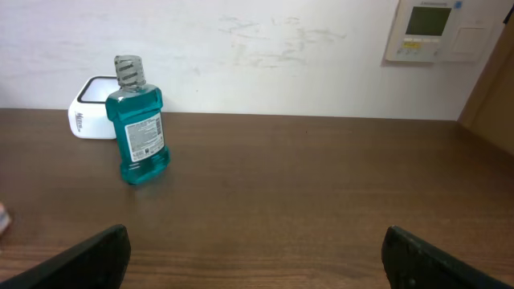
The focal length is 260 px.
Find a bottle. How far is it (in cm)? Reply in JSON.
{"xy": [132, 103], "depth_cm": 33.3}
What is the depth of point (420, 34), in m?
0.55
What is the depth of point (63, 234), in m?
0.30
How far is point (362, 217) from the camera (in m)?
0.35
